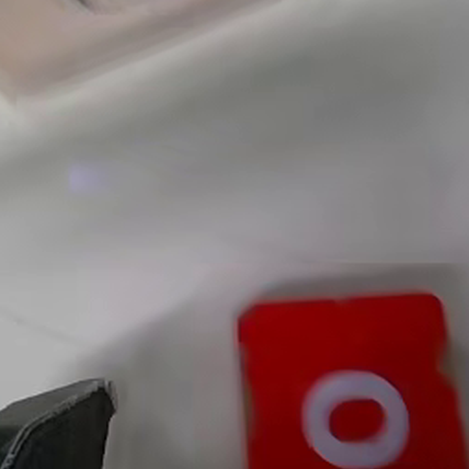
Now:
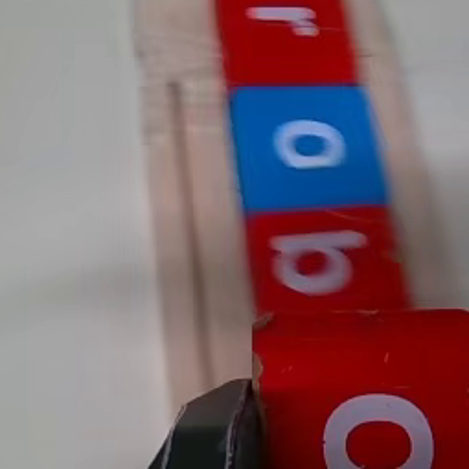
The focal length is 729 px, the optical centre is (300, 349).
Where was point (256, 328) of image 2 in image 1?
moved
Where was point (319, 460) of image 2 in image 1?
moved
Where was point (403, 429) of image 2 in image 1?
moved
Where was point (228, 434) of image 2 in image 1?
on the gripper
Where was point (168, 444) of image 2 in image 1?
on the gripper
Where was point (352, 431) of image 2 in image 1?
moved
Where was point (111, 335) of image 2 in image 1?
out of view
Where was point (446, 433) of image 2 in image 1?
moved
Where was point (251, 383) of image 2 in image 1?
on the gripper
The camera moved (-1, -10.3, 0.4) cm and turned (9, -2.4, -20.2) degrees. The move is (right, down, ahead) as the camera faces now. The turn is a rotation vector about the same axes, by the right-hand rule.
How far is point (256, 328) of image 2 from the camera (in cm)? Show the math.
Match in image 1: it moved, so can't triangulate
Estimated depth ≈ 10.3 cm
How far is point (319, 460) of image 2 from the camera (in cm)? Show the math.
Match in image 1: it moved, so can't triangulate
Estimated depth ≈ 9.6 cm
